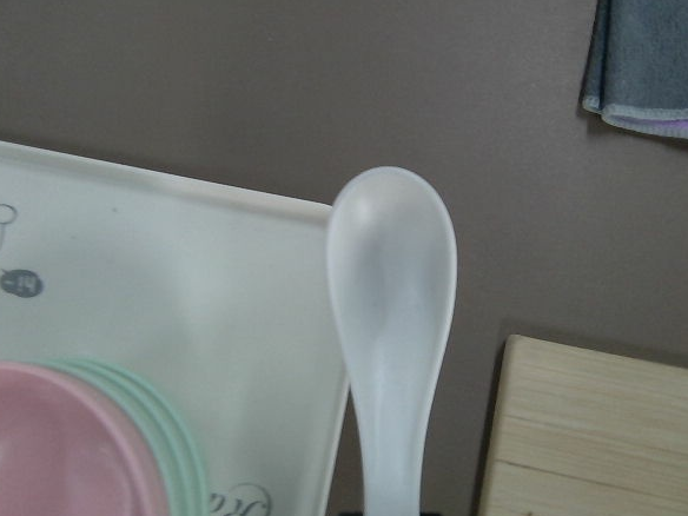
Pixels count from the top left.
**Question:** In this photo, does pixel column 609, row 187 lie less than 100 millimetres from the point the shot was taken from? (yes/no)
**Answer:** No.

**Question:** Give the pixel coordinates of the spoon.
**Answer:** column 391, row 272

